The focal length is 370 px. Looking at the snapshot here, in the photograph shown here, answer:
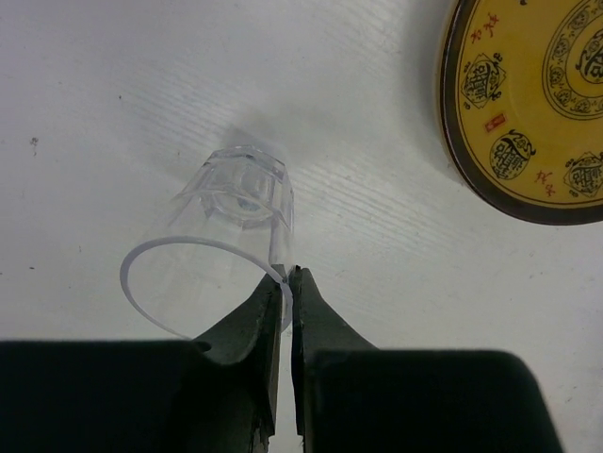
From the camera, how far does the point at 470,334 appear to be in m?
0.26

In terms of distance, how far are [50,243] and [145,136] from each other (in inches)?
3.94

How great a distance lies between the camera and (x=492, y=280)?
0.24m

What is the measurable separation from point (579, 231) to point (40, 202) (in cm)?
32.2

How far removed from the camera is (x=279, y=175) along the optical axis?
0.660 feet

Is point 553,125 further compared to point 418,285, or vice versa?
point 418,285

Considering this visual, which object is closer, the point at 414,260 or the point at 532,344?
the point at 414,260

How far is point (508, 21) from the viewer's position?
149 mm

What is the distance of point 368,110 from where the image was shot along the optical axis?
18.5 cm

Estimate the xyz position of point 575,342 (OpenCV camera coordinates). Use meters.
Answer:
(0.198, 0.083, 0.269)

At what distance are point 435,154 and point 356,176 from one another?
0.144 ft

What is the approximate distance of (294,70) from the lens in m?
0.17

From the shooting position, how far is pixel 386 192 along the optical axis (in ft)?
0.68

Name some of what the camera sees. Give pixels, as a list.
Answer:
- clear glass (237, 212)

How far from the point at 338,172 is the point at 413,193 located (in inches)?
1.76

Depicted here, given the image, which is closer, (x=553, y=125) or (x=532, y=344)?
(x=553, y=125)

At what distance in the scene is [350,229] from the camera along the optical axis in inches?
8.64

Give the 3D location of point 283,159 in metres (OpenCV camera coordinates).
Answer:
(-0.013, -0.038, 0.197)
